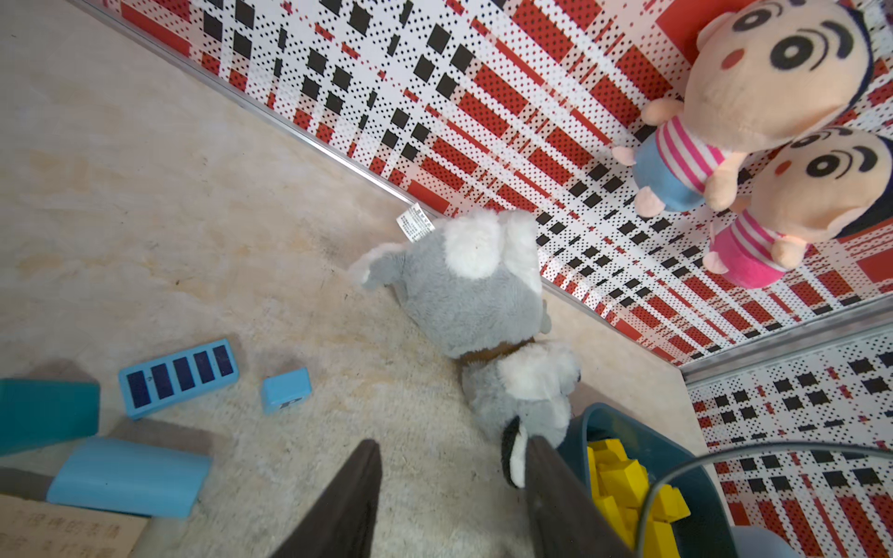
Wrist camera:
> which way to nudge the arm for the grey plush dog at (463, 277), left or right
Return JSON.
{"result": "right"}
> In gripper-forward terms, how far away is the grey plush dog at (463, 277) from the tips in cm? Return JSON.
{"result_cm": 18.8}
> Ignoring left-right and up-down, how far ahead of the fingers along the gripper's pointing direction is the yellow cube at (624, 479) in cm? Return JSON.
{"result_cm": 12.5}
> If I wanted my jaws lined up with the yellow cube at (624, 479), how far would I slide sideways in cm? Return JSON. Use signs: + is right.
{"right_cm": 16.8}
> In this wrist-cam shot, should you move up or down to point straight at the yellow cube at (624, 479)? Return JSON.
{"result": "down"}
